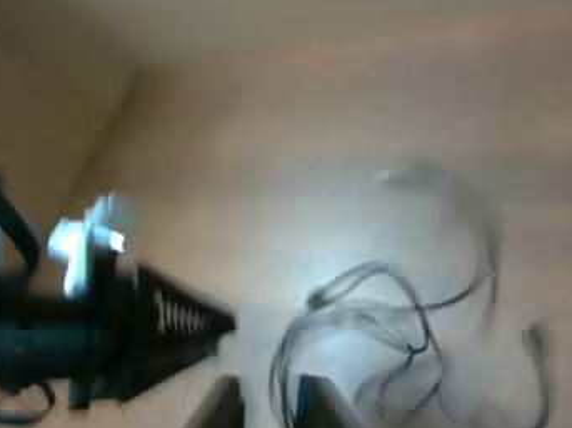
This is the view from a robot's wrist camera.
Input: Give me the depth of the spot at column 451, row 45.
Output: Approximately 62.7 centimetres.
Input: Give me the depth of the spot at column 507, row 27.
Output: Approximately 59.2 centimetres.
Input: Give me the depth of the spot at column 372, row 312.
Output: Approximately 52.6 centimetres.
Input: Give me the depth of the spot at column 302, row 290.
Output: Approximately 58.4 centimetres.
